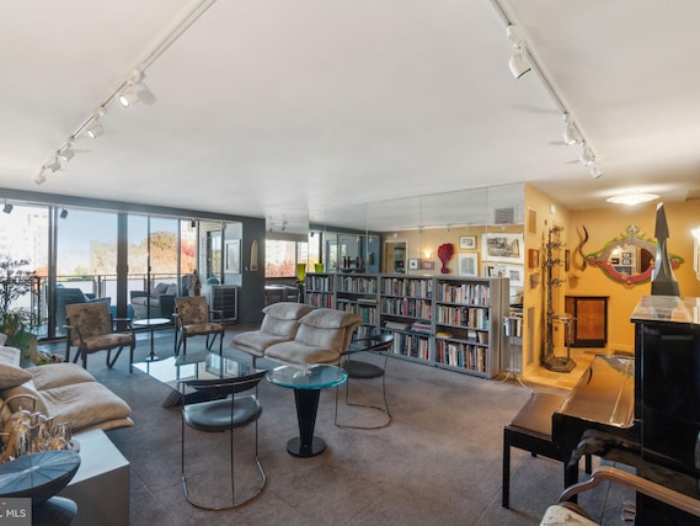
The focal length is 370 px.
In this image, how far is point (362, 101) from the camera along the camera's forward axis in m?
2.46

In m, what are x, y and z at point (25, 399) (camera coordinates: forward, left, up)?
(2.05, 1.86, -0.78)

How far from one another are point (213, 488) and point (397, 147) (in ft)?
9.90

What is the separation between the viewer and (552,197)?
571cm

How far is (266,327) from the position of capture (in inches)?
205

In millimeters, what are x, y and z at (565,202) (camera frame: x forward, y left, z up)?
(6186, -3542, 996)

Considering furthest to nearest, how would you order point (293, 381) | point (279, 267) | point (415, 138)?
1. point (279, 267)
2. point (415, 138)
3. point (293, 381)

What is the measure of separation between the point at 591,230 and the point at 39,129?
25.8ft

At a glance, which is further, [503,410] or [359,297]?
[359,297]

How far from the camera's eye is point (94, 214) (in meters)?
6.45

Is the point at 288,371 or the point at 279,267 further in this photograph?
the point at 279,267

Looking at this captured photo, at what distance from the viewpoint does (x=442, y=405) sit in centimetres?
377

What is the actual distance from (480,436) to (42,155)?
5040 mm

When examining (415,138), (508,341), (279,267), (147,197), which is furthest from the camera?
(279,267)

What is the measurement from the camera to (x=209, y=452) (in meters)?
2.71

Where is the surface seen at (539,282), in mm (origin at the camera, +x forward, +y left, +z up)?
(5364, -2708, -281)

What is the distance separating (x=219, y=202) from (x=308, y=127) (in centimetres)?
416

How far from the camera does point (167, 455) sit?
105 inches

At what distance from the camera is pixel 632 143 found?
10.8 feet

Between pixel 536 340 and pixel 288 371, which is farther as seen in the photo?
pixel 536 340

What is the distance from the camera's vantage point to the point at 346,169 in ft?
13.8

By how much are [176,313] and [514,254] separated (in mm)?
4828

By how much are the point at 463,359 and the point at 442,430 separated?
1.88 metres
